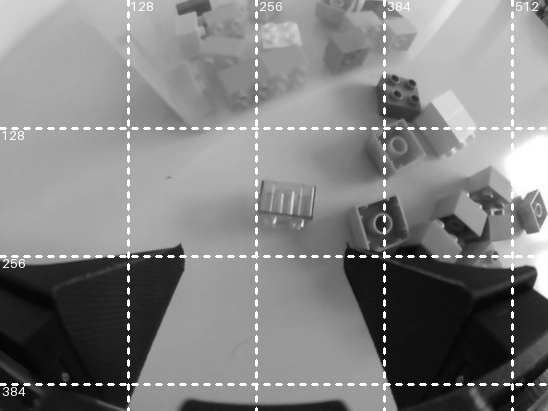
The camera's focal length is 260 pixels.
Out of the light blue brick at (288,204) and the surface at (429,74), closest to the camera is the light blue brick at (288,204).
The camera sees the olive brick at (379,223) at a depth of 15.7 cm.
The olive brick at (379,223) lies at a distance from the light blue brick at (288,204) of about 6.3 cm.
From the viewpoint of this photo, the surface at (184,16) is 7.7 cm away.
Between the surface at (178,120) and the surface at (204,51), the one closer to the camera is the surface at (204,51).
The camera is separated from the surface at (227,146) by 18.3 cm.
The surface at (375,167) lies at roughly 17.8 cm from the camera.
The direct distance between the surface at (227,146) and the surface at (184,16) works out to 11.0 cm.
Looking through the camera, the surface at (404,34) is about 15.2 cm away.
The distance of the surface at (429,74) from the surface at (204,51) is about 21.7 cm.
